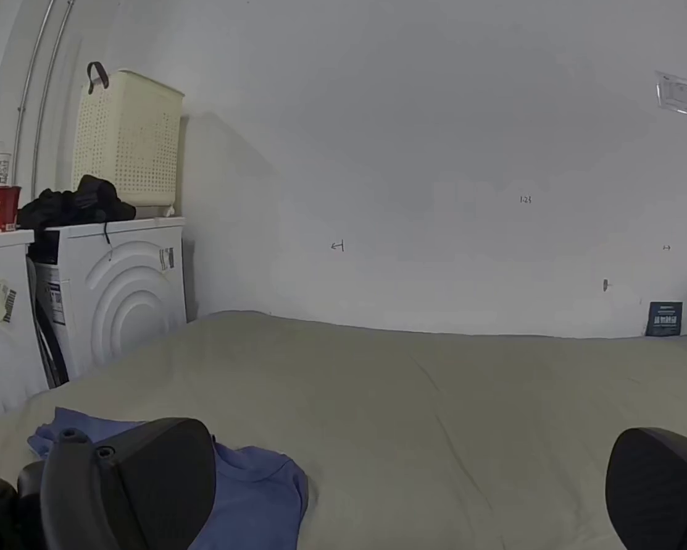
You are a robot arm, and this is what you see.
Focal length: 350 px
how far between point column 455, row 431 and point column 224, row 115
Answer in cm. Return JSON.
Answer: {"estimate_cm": 135}
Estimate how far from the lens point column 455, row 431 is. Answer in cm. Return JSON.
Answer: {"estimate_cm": 56}
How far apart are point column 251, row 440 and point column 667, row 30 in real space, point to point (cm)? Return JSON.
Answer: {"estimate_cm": 193}
